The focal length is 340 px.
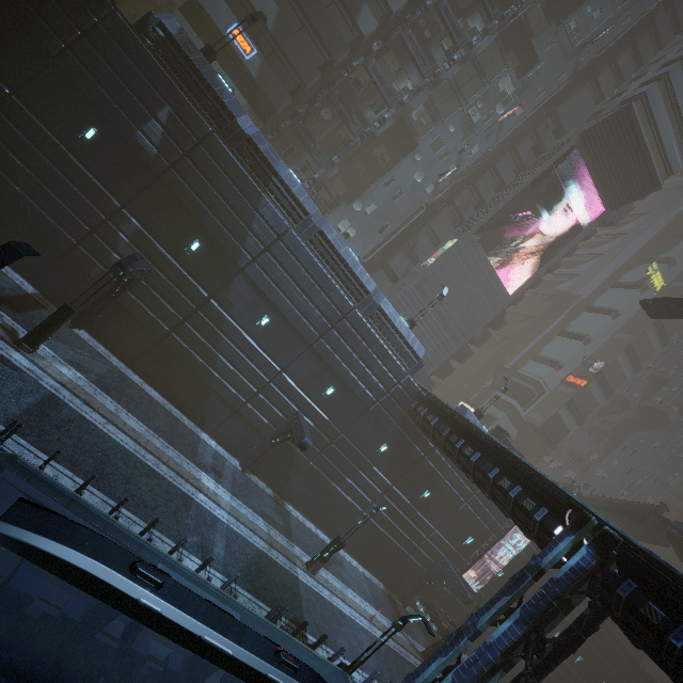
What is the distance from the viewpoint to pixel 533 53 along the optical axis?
33562mm

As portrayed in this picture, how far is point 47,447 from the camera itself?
11164mm

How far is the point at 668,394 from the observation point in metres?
55.2

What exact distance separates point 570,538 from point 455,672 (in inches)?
229

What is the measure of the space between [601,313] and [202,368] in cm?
5994

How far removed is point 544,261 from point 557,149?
36.9 feet

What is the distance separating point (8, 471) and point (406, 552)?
25916 mm

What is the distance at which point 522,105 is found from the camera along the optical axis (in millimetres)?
34062

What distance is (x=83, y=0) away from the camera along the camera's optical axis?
15250 mm

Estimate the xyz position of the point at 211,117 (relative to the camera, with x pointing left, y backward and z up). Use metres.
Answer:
(6.75, -17.77, 11.63)

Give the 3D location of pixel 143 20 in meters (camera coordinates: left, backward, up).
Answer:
(9.32, -16.08, 15.10)

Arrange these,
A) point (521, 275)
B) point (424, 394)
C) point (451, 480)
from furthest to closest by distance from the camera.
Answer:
point (521, 275) → point (451, 480) → point (424, 394)

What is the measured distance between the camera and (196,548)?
43.9ft

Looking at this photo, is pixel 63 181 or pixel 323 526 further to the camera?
pixel 323 526

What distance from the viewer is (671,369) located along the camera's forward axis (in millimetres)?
57781

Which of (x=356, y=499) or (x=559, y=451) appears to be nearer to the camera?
(x=356, y=499)

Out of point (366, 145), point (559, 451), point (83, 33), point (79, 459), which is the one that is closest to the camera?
point (79, 459)

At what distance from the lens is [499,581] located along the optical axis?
99.1ft

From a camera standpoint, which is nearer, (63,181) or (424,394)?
(63,181)

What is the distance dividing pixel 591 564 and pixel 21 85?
29.6 meters

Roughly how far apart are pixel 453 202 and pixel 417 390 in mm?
23056

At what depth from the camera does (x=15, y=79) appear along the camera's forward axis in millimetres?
15273

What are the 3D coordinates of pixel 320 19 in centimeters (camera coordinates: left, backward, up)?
(157, -2569, 2420)
